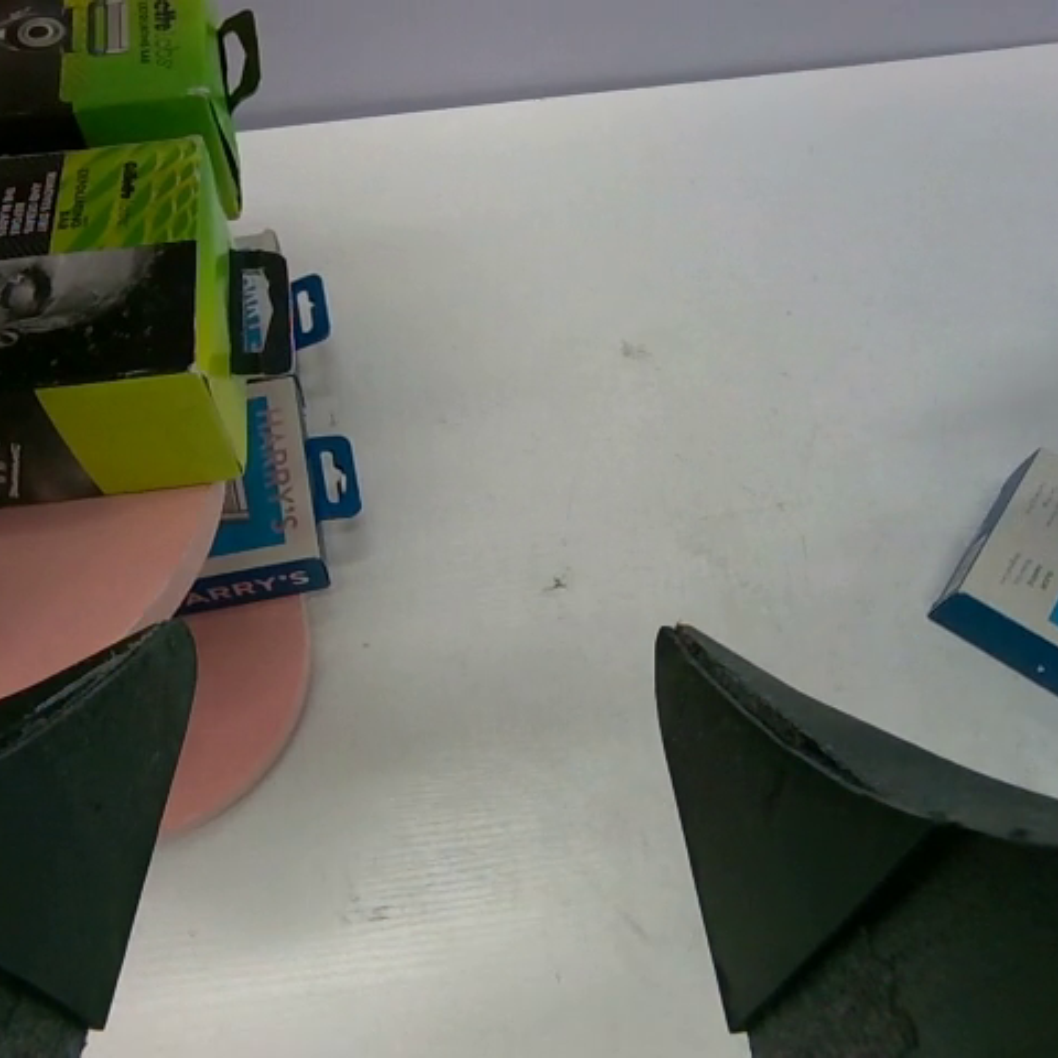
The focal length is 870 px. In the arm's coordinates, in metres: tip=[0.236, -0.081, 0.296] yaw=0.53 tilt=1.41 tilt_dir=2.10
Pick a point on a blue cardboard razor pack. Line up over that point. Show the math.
Blue cardboard razor pack: pixel (1056, 589)
Going straight down, the gripper lands at: (455, 887)
Offset right in the picture ≈ 0.296 m
Offset up in the picture ≈ 0.135 m
Picture right, in the arm's axes = (cos(yaw), sin(yaw)) = (cos(0.53), sin(0.53)) = (0.863, 0.506)
Picture up, in the arm's axes = (-sin(yaw), cos(yaw)) = (-0.506, 0.863)
Move = offset right × picture right + offset up × picture up = 0.296 × (0.863, 0.506) + 0.135 × (-0.506, 0.863) = (0.187, 0.266) m
New position = tip + move = (0.236, -0.081) + (0.187, 0.266) = (0.423, 0.185) m
Length of the move = √(0.187² + 0.266²) = 0.325 m
Lined up before moving (within 0.02 m)? 0.325 ≥ 0.02, so no
